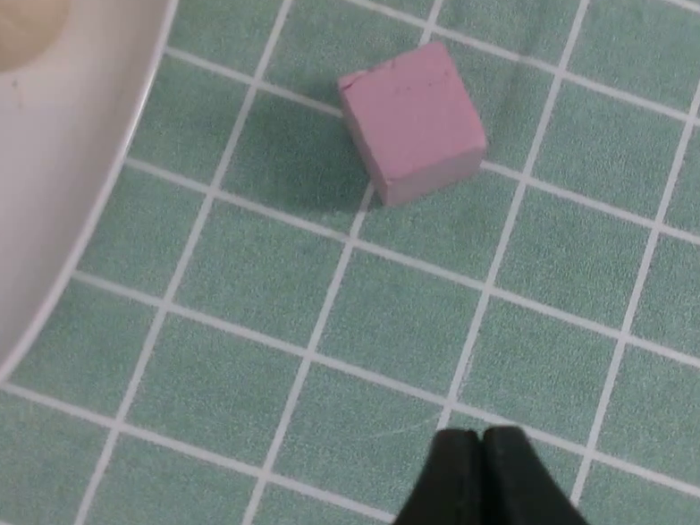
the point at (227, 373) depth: 275 mm
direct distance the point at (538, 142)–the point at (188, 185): 123 mm
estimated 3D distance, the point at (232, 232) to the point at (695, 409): 169 mm
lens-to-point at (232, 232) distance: 283 mm
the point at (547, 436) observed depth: 266 mm
